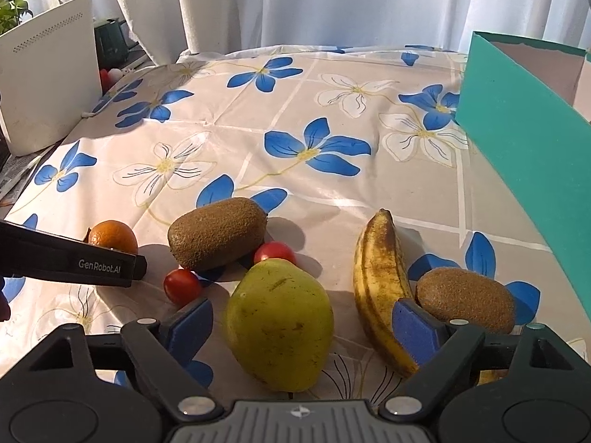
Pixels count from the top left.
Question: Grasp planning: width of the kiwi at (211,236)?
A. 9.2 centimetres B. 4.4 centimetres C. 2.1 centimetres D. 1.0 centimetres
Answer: B

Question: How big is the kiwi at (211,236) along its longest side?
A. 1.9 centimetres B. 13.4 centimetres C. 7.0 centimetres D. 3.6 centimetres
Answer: C

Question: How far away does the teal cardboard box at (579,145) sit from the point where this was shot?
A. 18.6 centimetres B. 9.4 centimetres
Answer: A

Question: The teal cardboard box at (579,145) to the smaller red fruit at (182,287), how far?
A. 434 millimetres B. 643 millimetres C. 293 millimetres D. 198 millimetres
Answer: C

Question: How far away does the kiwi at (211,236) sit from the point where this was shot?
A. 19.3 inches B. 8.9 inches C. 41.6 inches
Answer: B

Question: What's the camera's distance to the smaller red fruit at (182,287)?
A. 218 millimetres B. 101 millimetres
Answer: A

